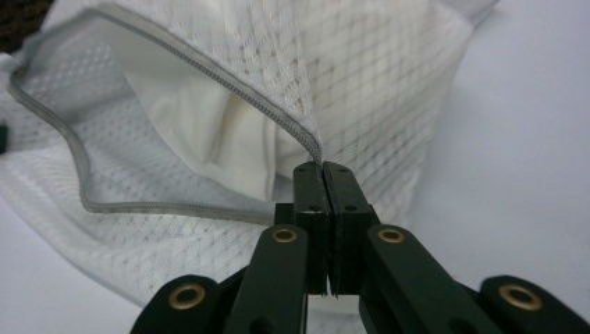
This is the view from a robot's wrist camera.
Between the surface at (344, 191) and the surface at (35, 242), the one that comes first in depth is the surface at (344, 191).
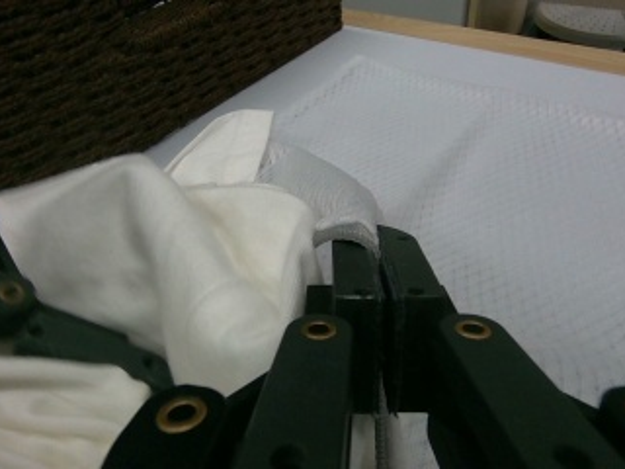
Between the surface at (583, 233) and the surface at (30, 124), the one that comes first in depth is the surface at (583, 233).
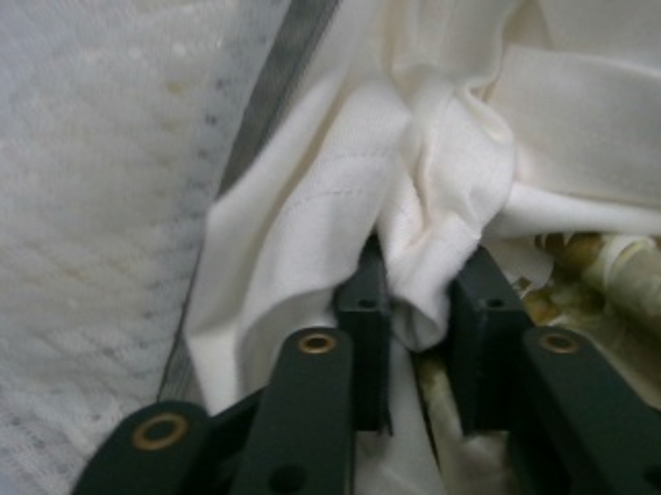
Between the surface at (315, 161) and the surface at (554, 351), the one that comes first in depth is the surface at (554, 351).
